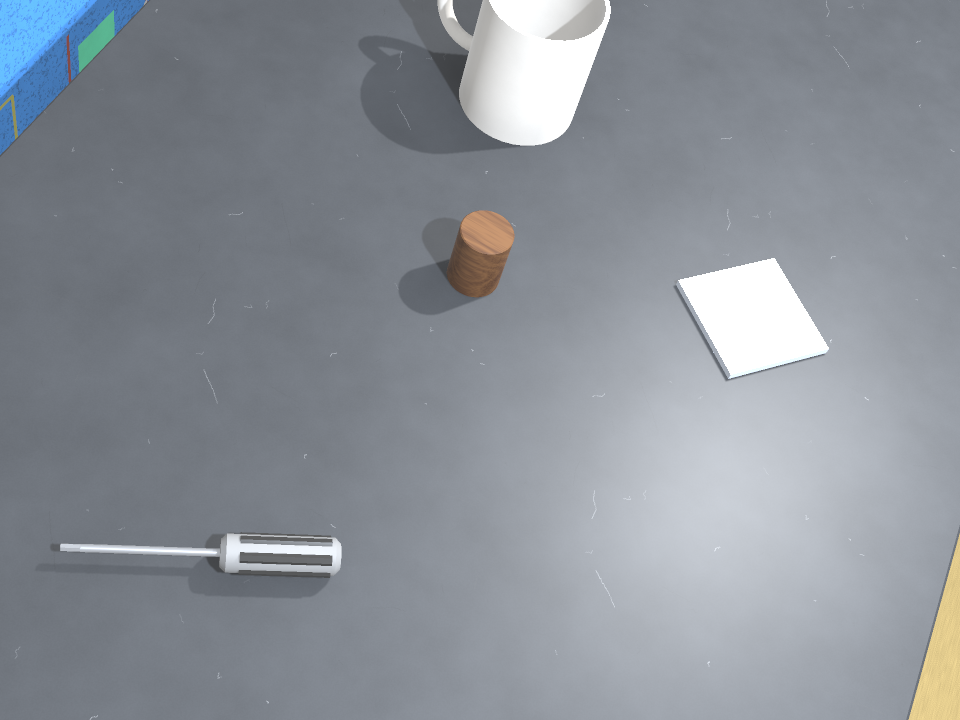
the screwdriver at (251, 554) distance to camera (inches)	28.7
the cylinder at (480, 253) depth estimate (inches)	32.9
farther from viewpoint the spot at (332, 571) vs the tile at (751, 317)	tile at (751, 317)
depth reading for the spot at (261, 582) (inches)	29.2
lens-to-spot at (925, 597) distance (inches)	32.3
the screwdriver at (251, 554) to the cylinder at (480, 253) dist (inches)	9.0
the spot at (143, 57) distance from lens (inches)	36.5
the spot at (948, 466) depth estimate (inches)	34.4
